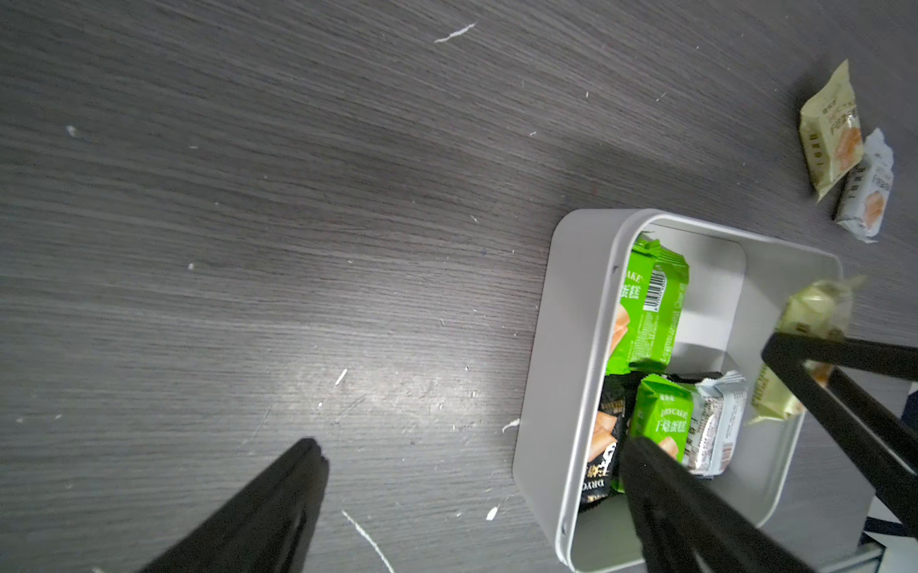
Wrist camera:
[request] What is the vector from the point where the gripper's fingertips close together to the green packet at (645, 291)? Camera axes: x right, y down, z forward. Unit: mm.
[reply] (105, -44, 89)
